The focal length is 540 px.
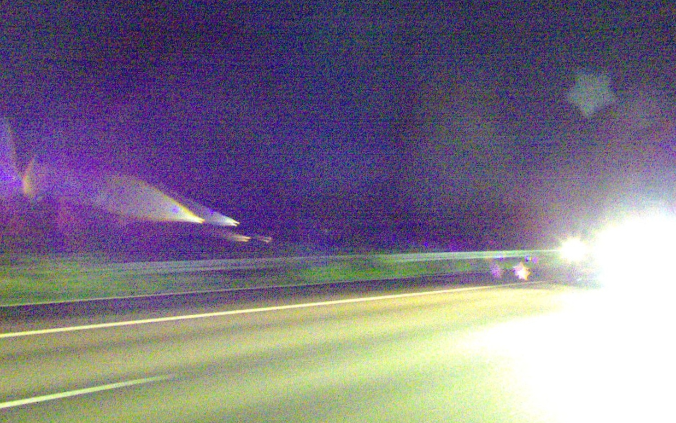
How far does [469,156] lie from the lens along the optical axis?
94.3 ft

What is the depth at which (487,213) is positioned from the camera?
32.8 meters

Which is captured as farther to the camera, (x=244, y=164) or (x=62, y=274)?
(x=244, y=164)

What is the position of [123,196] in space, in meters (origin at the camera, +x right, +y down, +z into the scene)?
(-6.95, -0.46, 17.85)

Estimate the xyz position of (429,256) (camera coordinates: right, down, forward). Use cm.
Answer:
(365, 172, 2156)

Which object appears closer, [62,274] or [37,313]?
[37,313]

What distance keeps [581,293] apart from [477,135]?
623 inches

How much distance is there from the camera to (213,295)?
13134mm

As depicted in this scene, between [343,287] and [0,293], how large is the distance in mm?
8111

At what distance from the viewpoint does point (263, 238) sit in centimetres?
1976

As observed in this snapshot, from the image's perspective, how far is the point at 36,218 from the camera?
13.4 meters

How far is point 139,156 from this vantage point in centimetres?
1789

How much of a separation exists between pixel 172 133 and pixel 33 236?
6194mm

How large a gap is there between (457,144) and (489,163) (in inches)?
90.1

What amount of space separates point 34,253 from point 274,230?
8559 mm

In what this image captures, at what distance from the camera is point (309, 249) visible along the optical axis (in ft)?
70.1

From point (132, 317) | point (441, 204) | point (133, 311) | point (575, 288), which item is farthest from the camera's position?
point (441, 204)

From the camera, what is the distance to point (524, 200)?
34056 millimetres

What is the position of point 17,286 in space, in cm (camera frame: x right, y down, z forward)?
(-710, 160, 1218)

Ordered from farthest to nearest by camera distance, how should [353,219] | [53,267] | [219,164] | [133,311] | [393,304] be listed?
[353,219], [219,164], [53,267], [393,304], [133,311]

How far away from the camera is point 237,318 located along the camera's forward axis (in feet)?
31.2

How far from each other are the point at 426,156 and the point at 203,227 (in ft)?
48.0

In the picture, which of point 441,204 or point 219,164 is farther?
point 441,204
